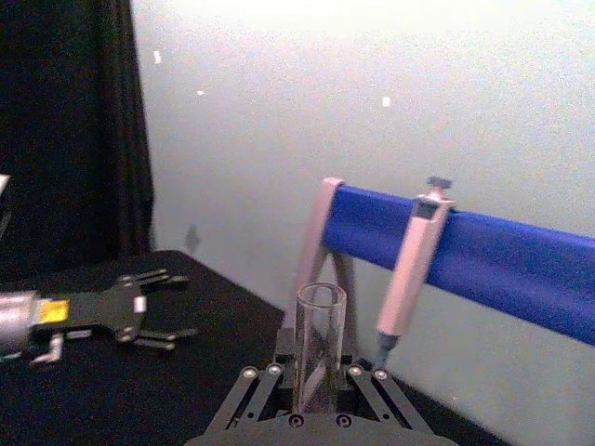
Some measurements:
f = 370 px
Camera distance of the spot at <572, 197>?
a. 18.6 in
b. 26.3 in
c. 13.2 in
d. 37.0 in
c
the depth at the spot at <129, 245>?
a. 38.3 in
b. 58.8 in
a
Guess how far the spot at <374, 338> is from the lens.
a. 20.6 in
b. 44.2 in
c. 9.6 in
a
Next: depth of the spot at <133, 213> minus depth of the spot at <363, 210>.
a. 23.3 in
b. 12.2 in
a
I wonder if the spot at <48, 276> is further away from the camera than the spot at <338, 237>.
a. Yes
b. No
a
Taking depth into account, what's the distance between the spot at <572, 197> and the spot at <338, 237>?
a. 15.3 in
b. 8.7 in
b
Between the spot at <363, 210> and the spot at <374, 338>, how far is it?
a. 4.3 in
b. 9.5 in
b
